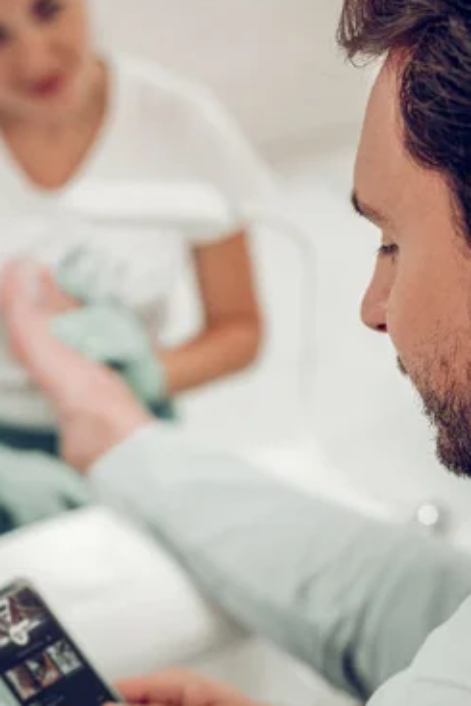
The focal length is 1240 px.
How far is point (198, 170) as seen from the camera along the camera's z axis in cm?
146

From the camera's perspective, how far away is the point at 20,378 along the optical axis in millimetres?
1405

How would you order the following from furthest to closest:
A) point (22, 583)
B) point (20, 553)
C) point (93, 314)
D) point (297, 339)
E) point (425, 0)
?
point (297, 339)
point (93, 314)
point (20, 553)
point (22, 583)
point (425, 0)

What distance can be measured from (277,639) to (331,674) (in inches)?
2.2

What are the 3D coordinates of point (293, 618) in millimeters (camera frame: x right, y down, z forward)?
(47, 217, 1010)

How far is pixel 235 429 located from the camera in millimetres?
2229

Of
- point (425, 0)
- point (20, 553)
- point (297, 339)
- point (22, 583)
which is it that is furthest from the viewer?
point (297, 339)

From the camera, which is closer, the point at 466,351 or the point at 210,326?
the point at 466,351

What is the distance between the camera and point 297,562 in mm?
1036

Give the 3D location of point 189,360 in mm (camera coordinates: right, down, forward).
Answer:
(-54, 9, 1468)

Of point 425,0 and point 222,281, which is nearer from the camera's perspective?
point 425,0

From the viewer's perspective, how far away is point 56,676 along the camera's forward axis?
0.85 m

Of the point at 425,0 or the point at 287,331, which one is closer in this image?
the point at 425,0

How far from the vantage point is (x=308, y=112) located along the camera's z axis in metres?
2.89

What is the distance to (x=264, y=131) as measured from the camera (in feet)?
9.45

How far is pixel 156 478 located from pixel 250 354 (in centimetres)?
38

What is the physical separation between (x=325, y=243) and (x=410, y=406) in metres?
0.52

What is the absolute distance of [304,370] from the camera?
2397 millimetres

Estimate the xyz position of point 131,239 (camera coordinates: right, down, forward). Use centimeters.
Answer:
(-12, -13, 143)

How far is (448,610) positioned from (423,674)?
0.36 m

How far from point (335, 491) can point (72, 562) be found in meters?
0.30

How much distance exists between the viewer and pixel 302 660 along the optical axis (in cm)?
103

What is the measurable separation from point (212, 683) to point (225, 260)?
2.21 feet
